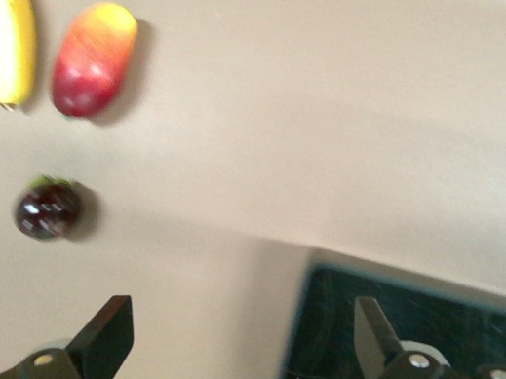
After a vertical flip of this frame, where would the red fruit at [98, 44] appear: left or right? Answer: Left
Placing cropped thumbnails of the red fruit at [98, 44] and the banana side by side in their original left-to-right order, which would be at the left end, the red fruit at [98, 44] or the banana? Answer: The banana
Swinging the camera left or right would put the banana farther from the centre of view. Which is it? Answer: Right
